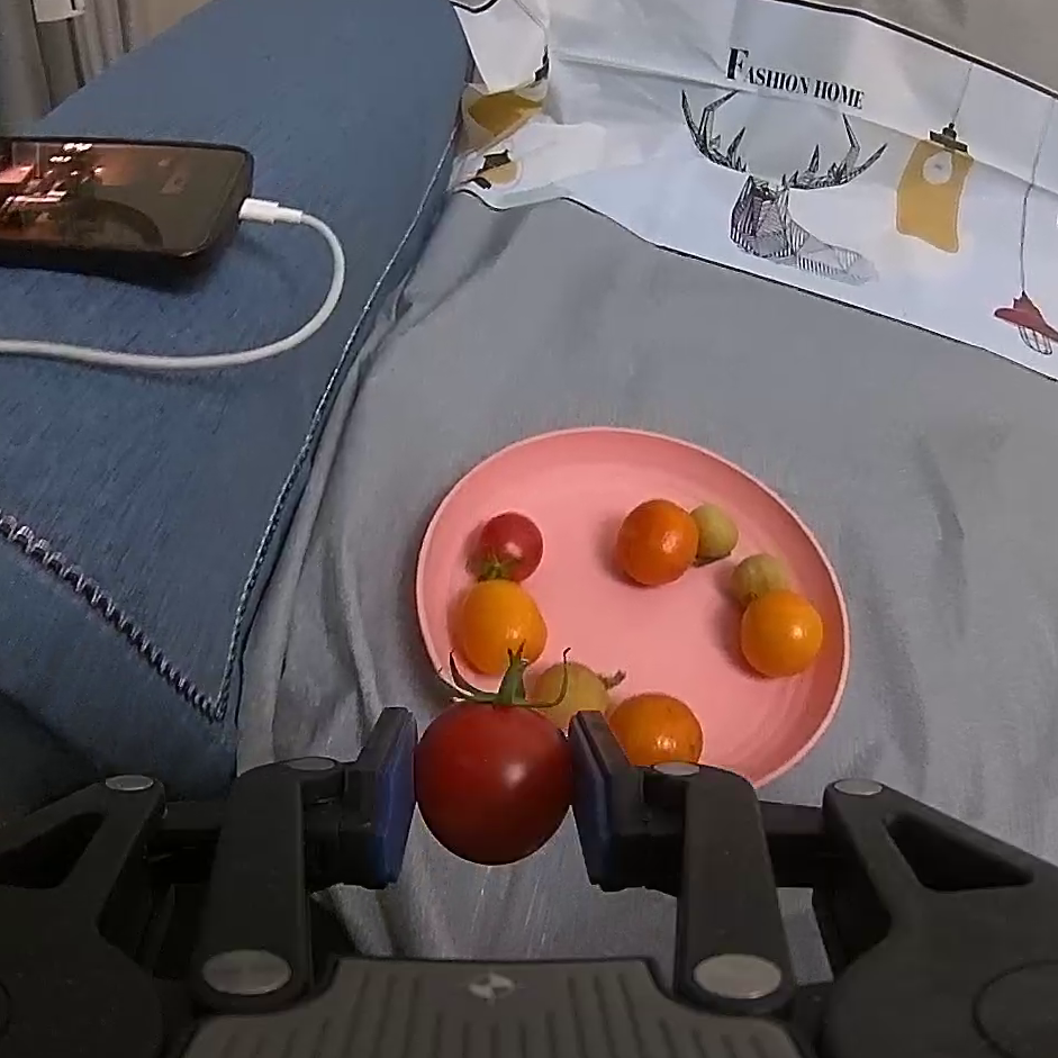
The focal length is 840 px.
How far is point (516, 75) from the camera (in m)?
0.566
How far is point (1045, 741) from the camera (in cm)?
35.8
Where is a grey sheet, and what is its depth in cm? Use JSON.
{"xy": [969, 563], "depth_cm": 43.2}
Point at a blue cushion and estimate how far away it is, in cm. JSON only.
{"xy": [93, 452], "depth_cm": 23.5}
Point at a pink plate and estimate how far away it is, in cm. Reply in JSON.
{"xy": [754, 496], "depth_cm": 41.2}
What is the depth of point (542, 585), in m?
0.384
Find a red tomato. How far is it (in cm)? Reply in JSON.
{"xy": [493, 797], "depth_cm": 12.7}
